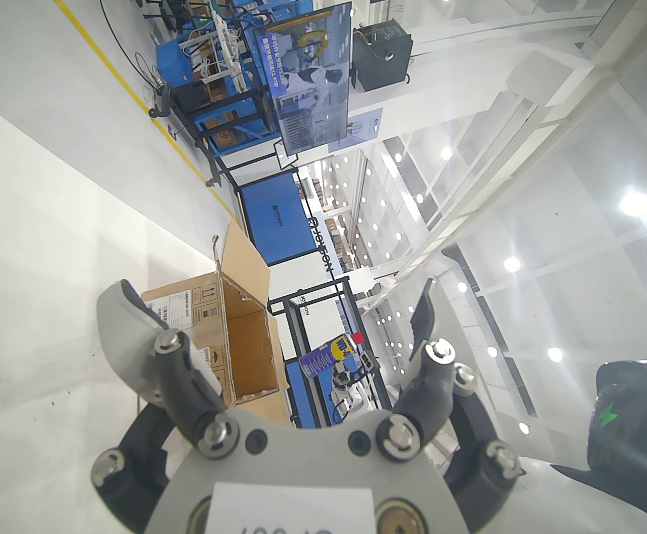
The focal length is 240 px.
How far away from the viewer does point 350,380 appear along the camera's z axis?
30.05 inches

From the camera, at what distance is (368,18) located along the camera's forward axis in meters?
4.08

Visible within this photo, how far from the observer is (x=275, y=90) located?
230.7 cm

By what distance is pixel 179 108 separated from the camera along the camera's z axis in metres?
2.24

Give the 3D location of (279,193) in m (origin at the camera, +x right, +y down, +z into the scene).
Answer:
(-0.506, -1.308, 4.055)

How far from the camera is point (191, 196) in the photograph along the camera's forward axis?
2.33 m

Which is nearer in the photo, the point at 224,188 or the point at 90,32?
the point at 90,32

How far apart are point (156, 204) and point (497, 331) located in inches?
354.51

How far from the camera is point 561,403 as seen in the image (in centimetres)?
564.4

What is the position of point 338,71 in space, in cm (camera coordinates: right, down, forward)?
(28.8, -198.6, 232.6)

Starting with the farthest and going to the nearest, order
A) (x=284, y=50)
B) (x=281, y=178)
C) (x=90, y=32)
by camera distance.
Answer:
(x=281, y=178)
(x=284, y=50)
(x=90, y=32)

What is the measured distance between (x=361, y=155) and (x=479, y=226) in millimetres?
4098

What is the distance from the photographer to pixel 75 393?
28.2 centimetres

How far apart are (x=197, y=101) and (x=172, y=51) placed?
87.3 cm

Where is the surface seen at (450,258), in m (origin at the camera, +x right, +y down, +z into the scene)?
(4.424, -0.404, 7.515)

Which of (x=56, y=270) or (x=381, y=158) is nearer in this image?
(x=56, y=270)

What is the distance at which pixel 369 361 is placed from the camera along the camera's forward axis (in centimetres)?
74.5

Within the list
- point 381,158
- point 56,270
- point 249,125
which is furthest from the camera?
point 381,158

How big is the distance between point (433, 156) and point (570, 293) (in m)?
4.35

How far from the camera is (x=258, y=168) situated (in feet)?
12.85

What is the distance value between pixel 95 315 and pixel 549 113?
669.1 cm

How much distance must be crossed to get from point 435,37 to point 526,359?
7.95 metres
